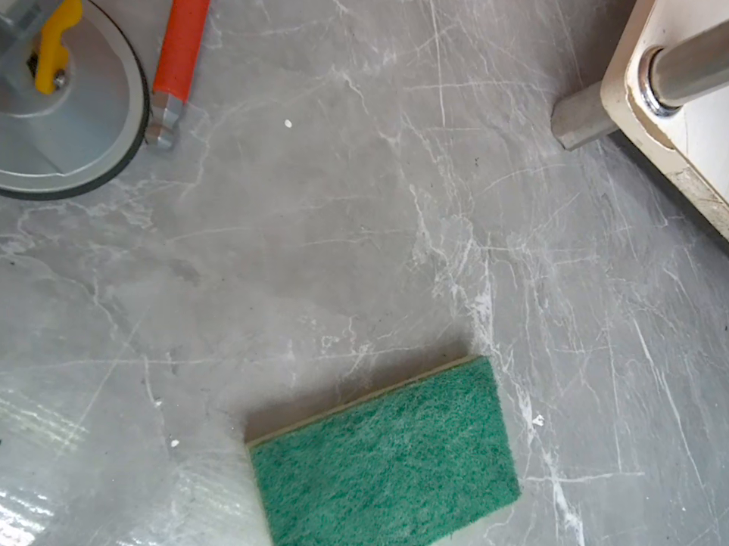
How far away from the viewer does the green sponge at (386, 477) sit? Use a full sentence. The green sponge at (386, 477) is at a depth of 212mm.
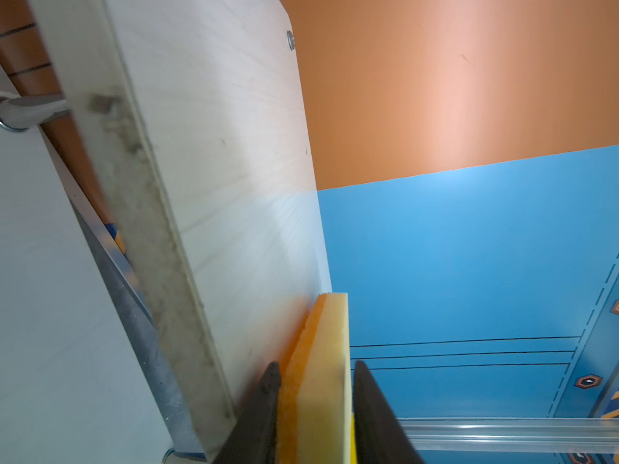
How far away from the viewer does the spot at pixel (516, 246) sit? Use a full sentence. The spot at pixel (516, 246) is at a depth of 376mm.
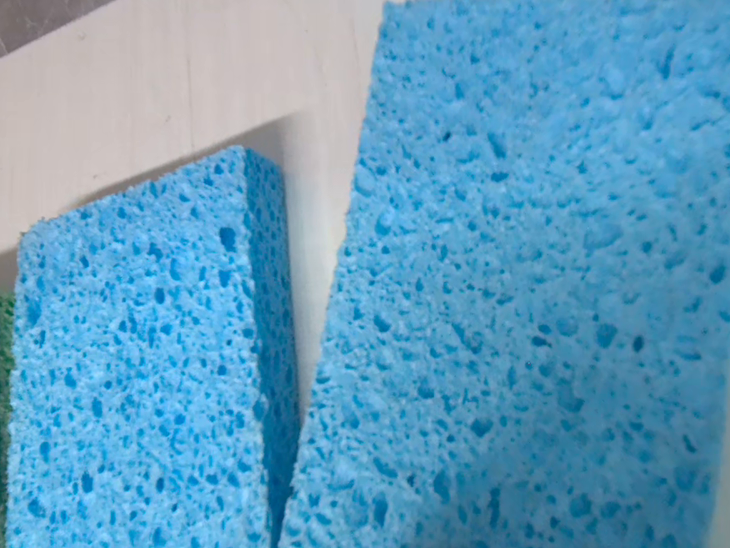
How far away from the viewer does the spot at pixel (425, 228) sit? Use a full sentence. The spot at pixel (425, 228) is at a depth of 113mm.
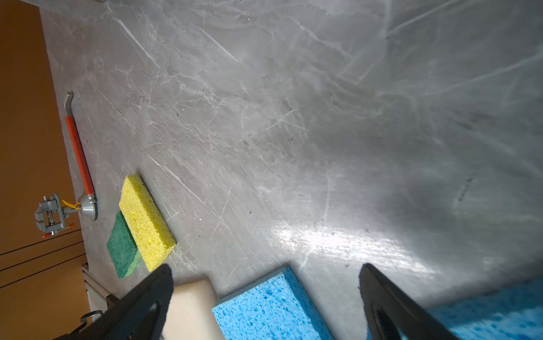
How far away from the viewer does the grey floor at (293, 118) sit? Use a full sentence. The grey floor at (293, 118) is at a depth of 151mm.
